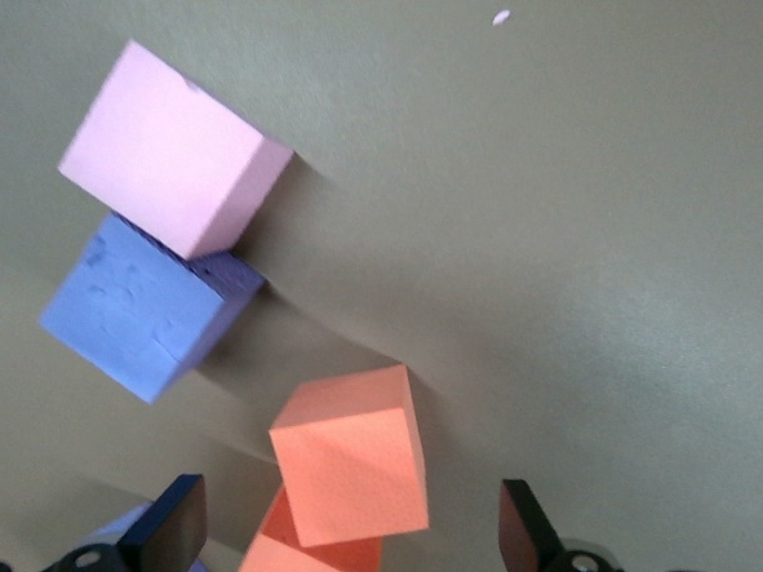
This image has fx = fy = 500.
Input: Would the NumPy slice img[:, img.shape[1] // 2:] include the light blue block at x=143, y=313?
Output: no
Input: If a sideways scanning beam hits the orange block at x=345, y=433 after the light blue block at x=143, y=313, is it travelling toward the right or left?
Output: right
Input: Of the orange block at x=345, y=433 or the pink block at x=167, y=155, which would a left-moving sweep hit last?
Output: the pink block
